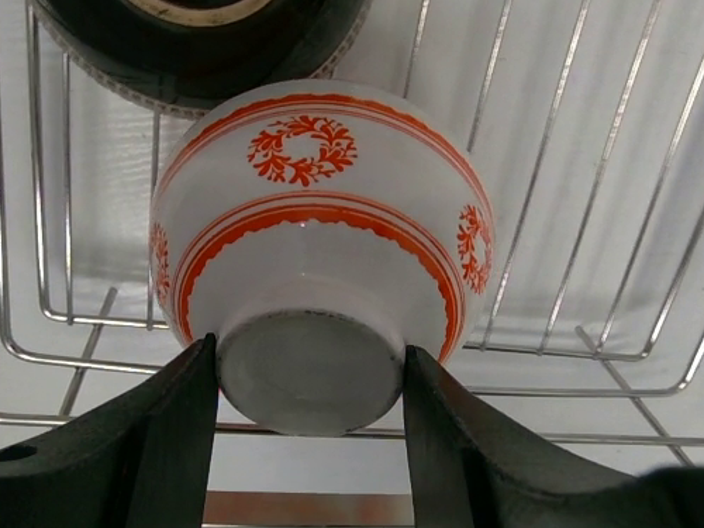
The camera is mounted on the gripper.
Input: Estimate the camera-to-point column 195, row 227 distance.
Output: It's 13.9 cm away.
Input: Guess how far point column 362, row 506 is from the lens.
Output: It's 17.3 cm away.
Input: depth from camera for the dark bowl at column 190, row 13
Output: Estimated at 14.2 cm.
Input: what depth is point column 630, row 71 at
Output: 25.1 cm from the camera.
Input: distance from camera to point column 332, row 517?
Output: Roughly 16.6 cm.
